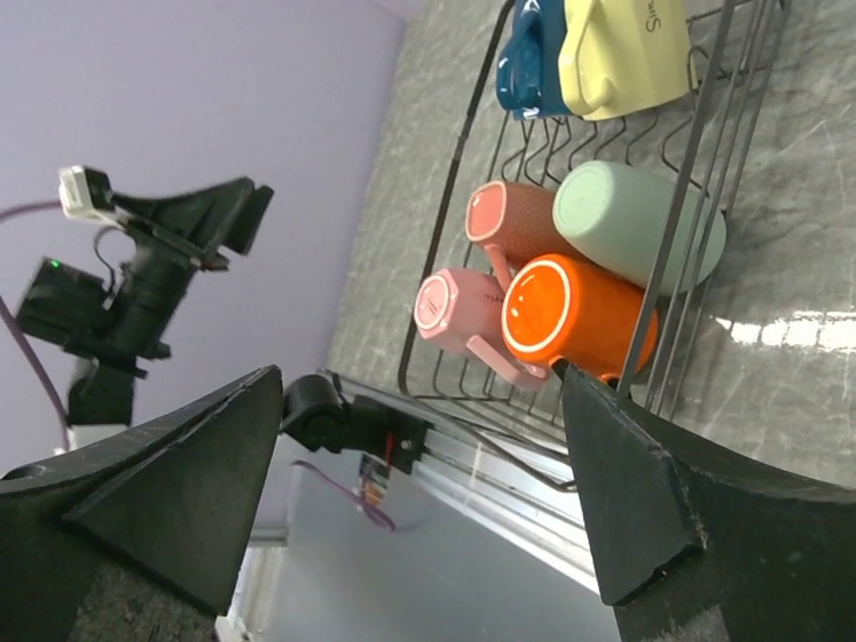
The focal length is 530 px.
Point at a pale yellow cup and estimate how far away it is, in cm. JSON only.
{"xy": [625, 50], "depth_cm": 36.2}
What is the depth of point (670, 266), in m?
0.35
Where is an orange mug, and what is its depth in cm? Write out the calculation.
Location: (569, 310)
Edge pixels: (556, 362), (584, 263)
Span in the image = sqrt((584 - 556)^2 + (362 - 263)^2) = 103 px
Physical span ≈ 7.2 cm
Distance from the camera = focal length * physical span / span in the image = 530 * 7.2 / 103 = 37.0 cm
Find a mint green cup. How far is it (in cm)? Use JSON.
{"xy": [610, 206], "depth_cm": 32.0}
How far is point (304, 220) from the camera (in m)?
0.95
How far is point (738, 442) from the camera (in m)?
0.35
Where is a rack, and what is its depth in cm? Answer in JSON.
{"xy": [693, 141], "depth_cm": 30.3}
